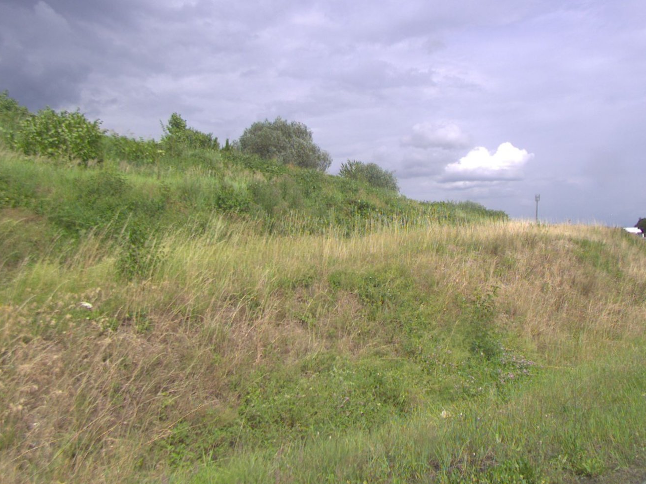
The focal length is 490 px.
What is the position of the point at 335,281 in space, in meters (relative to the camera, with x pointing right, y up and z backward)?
(0.20, -0.62, -8.00)

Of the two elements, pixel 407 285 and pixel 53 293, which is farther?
pixel 407 285

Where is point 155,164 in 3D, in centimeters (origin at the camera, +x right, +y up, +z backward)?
(-615, 275, -1864)

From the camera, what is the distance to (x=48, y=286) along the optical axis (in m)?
6.48

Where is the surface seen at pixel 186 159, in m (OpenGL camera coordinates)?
(-5.96, 3.48, -22.15)

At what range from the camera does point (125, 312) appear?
5557 mm

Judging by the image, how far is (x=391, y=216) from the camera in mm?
19478

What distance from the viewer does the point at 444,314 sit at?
27.0 ft

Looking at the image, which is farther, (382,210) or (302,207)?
(382,210)

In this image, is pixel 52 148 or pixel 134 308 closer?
pixel 134 308

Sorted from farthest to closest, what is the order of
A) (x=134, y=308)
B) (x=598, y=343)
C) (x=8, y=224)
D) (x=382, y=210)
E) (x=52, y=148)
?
(x=382, y=210) → (x=52, y=148) → (x=8, y=224) → (x=598, y=343) → (x=134, y=308)

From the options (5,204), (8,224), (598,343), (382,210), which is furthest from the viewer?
(382,210)

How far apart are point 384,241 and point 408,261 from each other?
1607 mm

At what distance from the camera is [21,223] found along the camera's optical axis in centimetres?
1026

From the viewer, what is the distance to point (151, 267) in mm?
6688

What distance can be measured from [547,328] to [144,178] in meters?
11.5

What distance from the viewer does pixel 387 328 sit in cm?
735

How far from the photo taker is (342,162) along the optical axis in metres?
68.5

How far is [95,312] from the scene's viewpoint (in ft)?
17.7

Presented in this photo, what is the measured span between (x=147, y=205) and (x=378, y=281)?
22.0ft

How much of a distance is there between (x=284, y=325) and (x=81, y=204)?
7.13 meters

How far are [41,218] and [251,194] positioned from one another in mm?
6568

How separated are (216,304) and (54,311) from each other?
5.65ft
